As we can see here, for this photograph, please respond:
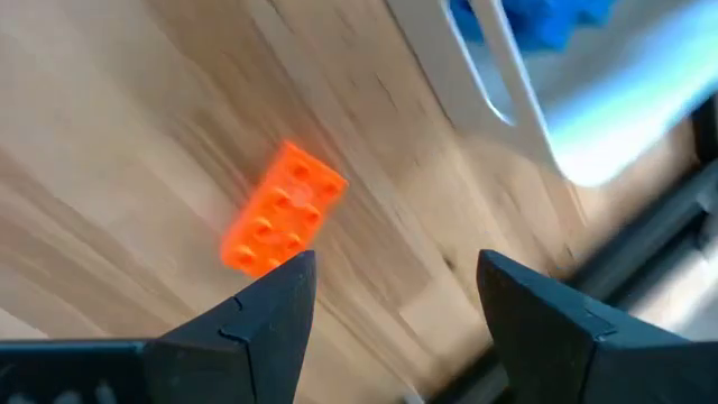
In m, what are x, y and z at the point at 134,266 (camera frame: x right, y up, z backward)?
(-0.113, -0.031, -0.176)

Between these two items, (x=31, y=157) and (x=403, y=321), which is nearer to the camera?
(x=31, y=157)

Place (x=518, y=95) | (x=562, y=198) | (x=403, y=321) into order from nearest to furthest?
(x=518, y=95)
(x=403, y=321)
(x=562, y=198)

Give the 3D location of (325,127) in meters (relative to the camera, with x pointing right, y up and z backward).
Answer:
(-0.021, 0.040, -0.190)

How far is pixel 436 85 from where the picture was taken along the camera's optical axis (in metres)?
0.199

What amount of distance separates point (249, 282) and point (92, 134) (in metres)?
0.101

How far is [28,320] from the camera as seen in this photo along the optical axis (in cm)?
16.6

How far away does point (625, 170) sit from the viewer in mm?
285

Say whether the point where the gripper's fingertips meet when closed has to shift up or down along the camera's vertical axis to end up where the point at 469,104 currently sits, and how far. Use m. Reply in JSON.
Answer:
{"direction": "up", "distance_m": 0.067}

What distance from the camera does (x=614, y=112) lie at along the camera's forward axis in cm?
17.7

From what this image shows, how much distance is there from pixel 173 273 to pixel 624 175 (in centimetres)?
32.6

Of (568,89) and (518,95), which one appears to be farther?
(568,89)

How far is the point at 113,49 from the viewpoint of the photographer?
0.148 metres

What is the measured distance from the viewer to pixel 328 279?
8.60 inches

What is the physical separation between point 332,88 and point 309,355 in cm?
16.3

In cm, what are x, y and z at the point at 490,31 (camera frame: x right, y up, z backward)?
(4.2, 5.8, -12.3)

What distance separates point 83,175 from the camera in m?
0.157

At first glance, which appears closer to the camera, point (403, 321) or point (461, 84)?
point (461, 84)

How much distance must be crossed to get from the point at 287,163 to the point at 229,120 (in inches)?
1.42

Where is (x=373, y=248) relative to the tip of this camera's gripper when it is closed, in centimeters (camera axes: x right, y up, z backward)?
(-0.6, -0.9, -11.4)

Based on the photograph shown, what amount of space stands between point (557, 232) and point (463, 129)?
13.2 centimetres

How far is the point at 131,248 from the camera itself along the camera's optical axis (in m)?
0.173

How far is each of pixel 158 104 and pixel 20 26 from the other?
0.166 ft

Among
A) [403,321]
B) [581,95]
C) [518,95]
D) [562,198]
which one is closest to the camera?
[518,95]

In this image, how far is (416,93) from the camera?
0.664 feet

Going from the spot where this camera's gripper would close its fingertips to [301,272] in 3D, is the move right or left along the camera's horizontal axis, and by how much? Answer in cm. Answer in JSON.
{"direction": "left", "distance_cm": 2.6}

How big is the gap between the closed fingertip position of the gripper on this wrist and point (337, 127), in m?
0.104
